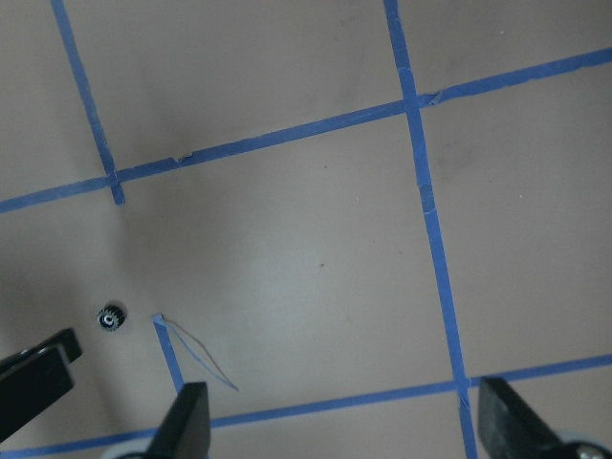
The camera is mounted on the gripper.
Ignoring sideways offset, the small black bearing gear is ahead of the fingertips along the approach axis by 227 mm.
For alignment with the small black bearing gear, the direction of travel is left.
